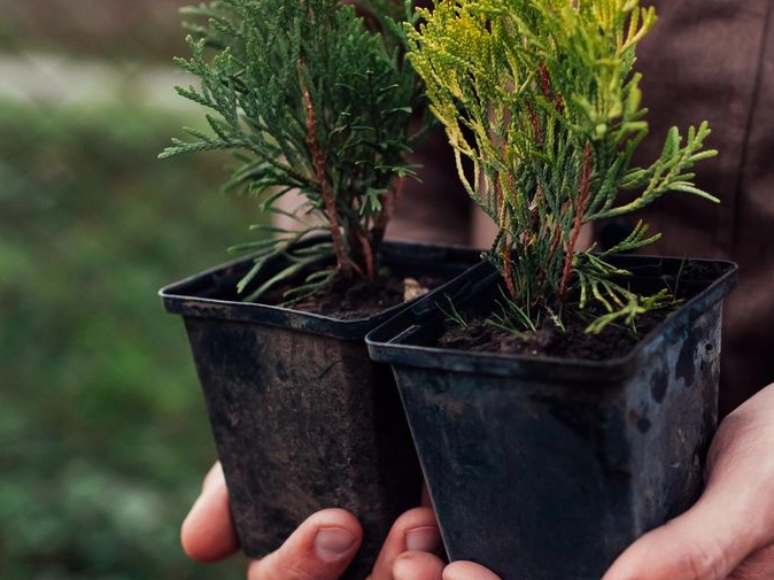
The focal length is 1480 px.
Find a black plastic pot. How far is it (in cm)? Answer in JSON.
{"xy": [560, 434], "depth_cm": 40.3}
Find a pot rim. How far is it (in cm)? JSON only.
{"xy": [535, 365], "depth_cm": 39.4}
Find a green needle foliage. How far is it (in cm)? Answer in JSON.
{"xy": [302, 84], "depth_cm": 46.0}
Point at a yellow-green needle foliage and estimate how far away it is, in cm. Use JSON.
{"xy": [550, 113], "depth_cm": 41.0}
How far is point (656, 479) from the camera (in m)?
0.41
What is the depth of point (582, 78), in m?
0.40
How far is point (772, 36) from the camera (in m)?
0.50
